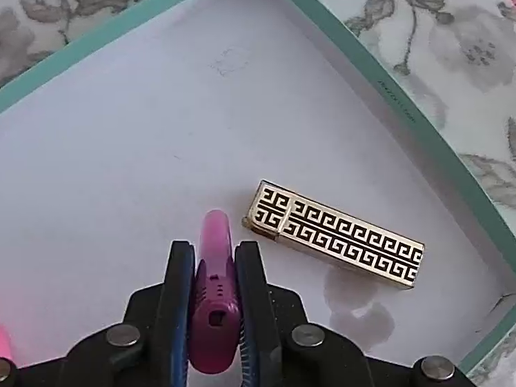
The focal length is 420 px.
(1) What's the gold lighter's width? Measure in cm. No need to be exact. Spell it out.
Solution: Two centimetres
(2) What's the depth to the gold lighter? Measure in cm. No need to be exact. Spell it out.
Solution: Eighteen centimetres
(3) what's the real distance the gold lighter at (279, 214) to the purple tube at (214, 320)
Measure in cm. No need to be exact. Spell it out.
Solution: Nine centimetres
